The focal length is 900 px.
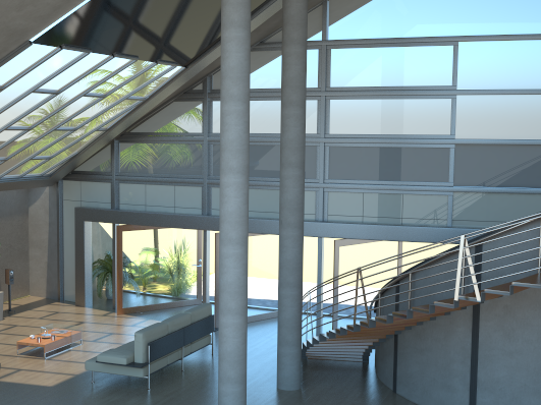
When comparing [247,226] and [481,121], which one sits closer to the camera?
[247,226]

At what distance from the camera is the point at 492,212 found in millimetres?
16909

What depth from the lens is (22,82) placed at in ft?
45.4

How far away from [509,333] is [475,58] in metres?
6.40

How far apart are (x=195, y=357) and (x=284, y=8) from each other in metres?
6.29

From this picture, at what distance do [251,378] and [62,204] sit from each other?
819 cm

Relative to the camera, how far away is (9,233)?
68.1 ft

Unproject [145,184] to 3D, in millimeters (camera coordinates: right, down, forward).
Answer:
(-2728, -388, 19541)

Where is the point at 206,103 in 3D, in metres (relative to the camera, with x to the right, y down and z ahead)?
(-1.33, -2.04, 18.62)

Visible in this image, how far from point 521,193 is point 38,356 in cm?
919

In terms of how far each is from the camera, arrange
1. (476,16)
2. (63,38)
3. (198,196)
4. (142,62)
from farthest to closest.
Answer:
(198,196) → (476,16) → (142,62) → (63,38)

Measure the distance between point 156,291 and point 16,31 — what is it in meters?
9.23

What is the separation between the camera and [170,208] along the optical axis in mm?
19256

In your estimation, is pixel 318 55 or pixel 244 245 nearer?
pixel 244 245

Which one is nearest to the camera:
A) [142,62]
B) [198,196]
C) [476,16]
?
[142,62]

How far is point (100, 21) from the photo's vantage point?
42.6 feet

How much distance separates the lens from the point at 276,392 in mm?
13927

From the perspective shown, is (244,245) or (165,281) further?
(165,281)

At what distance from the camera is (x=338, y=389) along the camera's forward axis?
14.2 metres

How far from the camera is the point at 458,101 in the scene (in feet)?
55.5

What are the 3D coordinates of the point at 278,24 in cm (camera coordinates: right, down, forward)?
(15, -343, 1762)

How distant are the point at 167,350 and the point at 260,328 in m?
4.33

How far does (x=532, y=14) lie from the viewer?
16.5 metres
